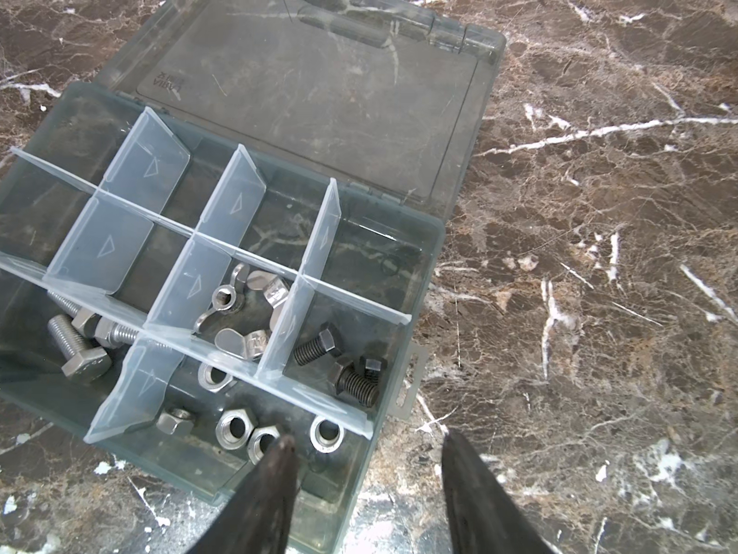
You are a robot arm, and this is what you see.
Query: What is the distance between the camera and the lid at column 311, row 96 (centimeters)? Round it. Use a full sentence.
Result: From the lens, the lid at column 311, row 96 is about 29 centimeters away.
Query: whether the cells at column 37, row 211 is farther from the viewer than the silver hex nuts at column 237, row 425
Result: yes
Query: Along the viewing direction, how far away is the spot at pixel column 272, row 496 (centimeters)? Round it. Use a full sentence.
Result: Along the camera's viewing axis, the spot at pixel column 272, row 496 is 8 centimeters out.
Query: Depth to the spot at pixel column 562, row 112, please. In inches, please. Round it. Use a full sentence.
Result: The spot at pixel column 562, row 112 has a depth from the camera of 11 inches.
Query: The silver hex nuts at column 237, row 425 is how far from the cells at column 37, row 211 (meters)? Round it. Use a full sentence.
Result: In the real scene, the cells at column 37, row 211 and the silver hex nuts at column 237, row 425 are separated by 0.24 meters, point to point.
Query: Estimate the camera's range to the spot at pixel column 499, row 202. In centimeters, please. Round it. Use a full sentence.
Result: The depth of the spot at pixel column 499, row 202 is 26 centimeters.
